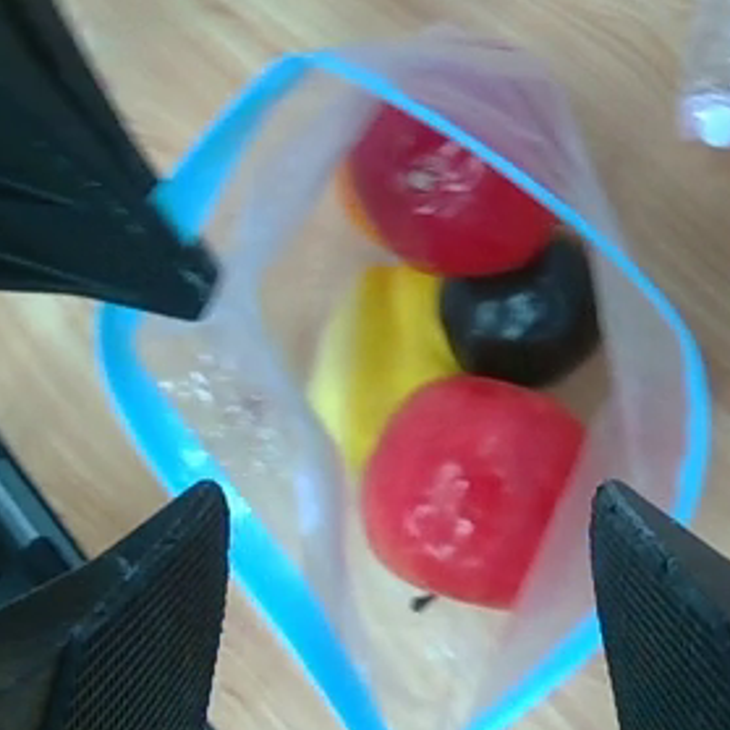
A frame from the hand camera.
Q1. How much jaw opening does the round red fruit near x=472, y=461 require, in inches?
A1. 2.4 inches

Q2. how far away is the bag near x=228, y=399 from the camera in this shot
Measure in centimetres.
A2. 25.6 centimetres

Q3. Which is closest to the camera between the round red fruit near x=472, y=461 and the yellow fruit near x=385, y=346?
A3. the round red fruit

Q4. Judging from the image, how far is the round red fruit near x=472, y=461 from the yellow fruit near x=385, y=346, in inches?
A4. 3.7 inches

